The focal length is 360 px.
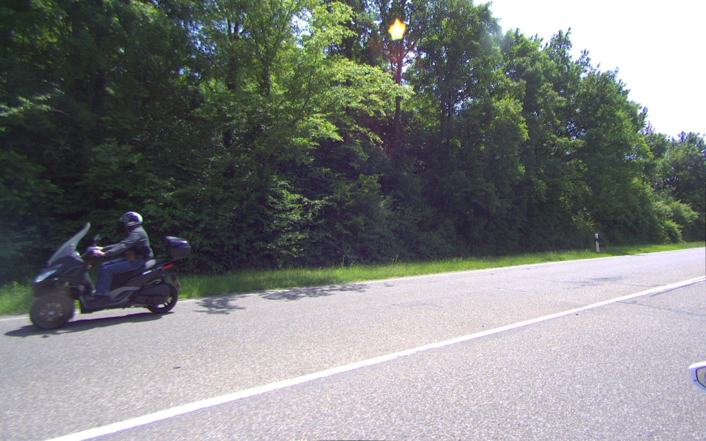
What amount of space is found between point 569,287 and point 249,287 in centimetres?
767

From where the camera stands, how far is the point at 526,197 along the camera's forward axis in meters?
24.1

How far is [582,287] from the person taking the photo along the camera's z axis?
882 cm

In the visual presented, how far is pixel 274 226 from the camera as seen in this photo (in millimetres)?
13199

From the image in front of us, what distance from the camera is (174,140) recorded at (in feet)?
44.4

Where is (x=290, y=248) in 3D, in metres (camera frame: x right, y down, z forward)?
(-2.35, 0.87, 13.02)

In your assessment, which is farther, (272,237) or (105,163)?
(272,237)

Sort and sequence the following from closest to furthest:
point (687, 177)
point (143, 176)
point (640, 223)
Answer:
point (143, 176)
point (640, 223)
point (687, 177)

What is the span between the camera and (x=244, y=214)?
500 inches

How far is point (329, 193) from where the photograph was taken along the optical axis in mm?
16935

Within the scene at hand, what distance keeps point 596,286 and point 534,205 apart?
57.3 feet

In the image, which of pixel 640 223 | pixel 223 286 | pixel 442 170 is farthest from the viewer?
pixel 640 223

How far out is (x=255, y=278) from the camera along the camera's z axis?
9.35 m

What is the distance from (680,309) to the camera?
6.66 m

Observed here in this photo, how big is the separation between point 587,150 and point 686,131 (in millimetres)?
40453

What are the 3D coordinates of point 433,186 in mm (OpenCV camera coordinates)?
(5009, -2281, 23335)

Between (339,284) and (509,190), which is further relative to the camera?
(509,190)

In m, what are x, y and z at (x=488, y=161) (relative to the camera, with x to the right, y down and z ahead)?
(7.50, -3.37, 20.45)

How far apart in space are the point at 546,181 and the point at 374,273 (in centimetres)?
1978

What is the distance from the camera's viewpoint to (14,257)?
30.1ft

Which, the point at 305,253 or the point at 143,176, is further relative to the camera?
the point at 305,253

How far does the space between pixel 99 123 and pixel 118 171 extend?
84.9 inches

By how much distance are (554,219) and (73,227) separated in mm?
25805
